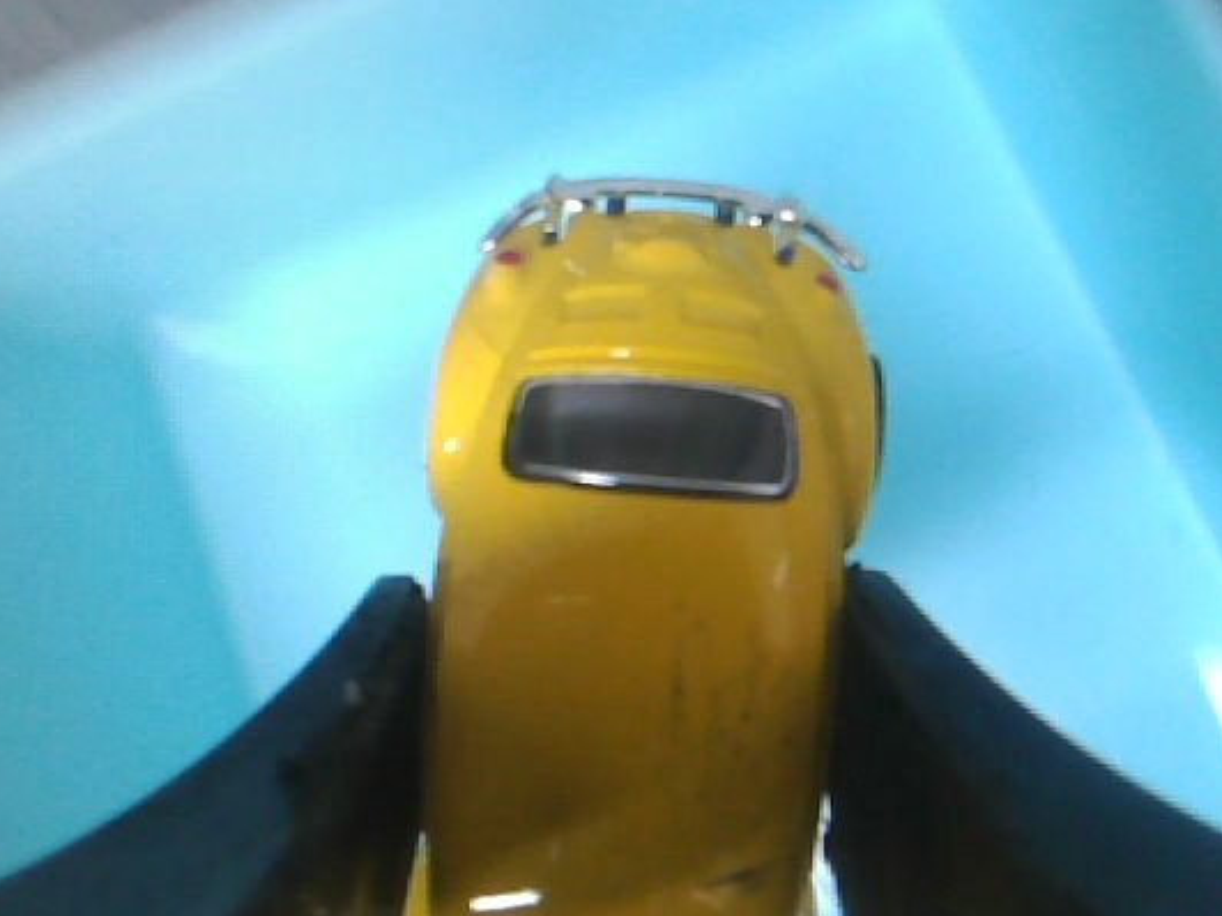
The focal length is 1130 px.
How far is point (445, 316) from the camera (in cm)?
27.8
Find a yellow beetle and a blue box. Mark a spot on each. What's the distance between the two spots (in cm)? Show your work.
Yellow beetle: pixel (640, 578), depth ≈ 9.9 cm
Blue box: pixel (1112, 344), depth ≈ 25.0 cm
Difference across the image ≈ 10.8 cm
Depth difference = 25.0 - 9.9 = 15.1 cm
Distance = sqrt(difference across the image^2 + depth difference^2) = sqrt(10.8^2 + 15.1^2) = 18.6 cm
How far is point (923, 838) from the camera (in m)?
0.080
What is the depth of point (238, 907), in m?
0.058
